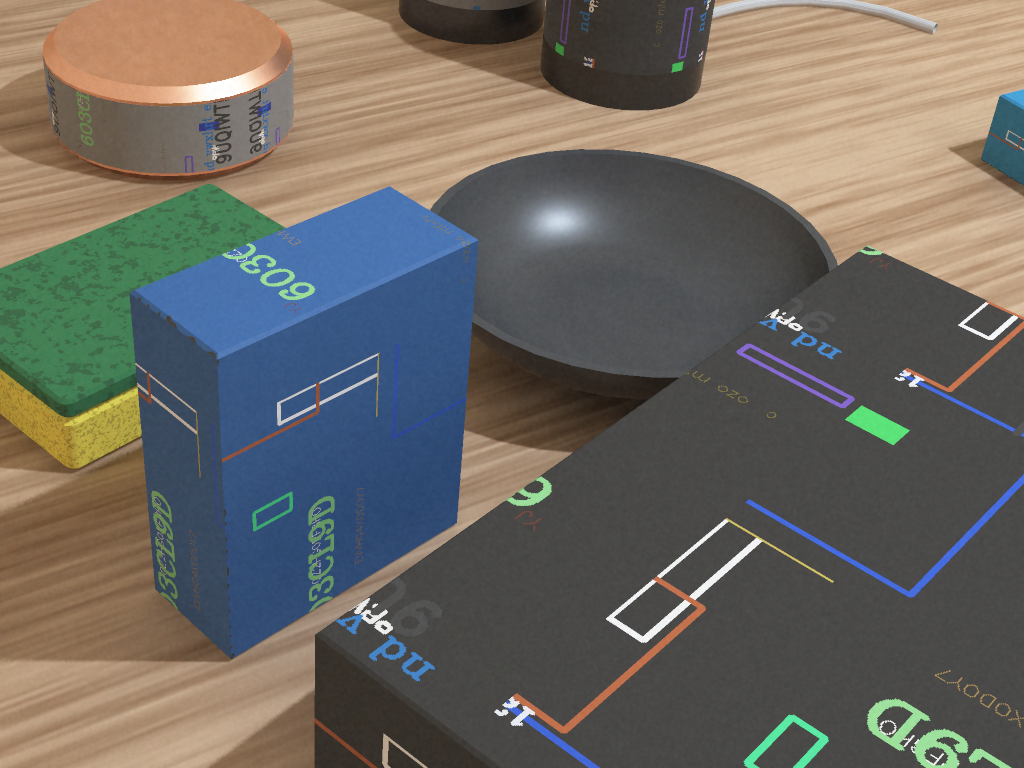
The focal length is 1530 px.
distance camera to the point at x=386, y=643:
28 cm
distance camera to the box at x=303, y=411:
33 cm
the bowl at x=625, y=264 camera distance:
49 cm
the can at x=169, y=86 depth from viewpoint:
50 cm
